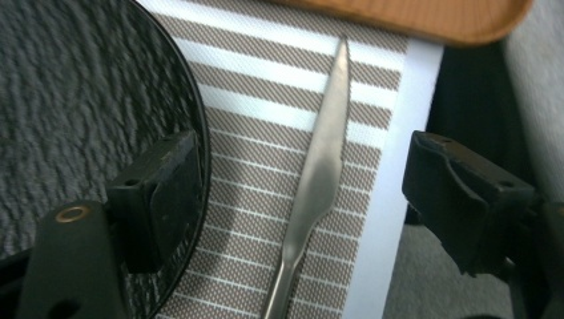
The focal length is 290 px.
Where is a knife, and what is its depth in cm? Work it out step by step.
Pixel: (322, 165)
Edges: (300, 178), (336, 187)
Apparent size = √((336 − 300)² + (187 − 178)²) = 37 px
Real size ≈ 2.0 cm
Distance = focal length × real size / apparent size = 290 × 2.0 / 37 = 15.7 cm
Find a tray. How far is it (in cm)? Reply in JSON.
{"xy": [426, 16], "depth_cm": 15.7}
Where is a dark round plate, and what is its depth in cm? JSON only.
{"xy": [73, 93], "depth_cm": 15.0}
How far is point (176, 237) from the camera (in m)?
0.086
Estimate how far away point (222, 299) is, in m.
0.152
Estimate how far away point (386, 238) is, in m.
0.153
